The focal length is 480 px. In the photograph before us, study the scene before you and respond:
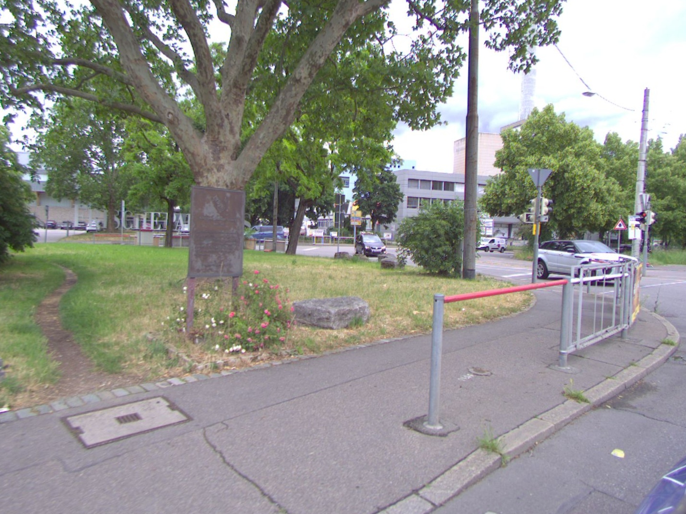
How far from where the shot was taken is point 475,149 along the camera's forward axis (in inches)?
598

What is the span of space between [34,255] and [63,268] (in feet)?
17.4

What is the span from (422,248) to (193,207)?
12563 mm

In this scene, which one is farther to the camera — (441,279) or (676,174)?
(676,174)

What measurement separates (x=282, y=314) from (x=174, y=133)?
3.98 m

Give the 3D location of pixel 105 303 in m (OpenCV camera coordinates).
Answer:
(-3.90, 0.74, 7.52)

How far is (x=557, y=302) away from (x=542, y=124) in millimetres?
39637

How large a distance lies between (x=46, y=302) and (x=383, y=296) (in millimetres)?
6220

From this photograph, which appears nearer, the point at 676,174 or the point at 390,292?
the point at 390,292

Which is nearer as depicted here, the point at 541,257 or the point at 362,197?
the point at 541,257

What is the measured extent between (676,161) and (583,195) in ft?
98.3

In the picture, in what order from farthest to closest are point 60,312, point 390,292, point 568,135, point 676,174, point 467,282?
point 676,174
point 568,135
point 467,282
point 390,292
point 60,312

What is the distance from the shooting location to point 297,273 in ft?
50.3

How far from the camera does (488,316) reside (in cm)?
842

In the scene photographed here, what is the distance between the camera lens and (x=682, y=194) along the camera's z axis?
61.1 metres

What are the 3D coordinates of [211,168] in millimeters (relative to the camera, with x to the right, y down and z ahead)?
(-2558, -1647, 9029)

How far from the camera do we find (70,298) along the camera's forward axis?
8186 millimetres

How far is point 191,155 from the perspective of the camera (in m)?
8.88

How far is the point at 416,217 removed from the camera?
1747cm

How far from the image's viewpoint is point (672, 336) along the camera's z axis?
759 centimetres

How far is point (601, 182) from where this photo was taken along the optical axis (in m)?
43.7

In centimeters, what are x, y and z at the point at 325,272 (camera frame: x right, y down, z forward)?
(-60, 50, 1576)

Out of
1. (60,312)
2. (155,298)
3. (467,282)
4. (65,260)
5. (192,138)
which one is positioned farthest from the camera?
(65,260)
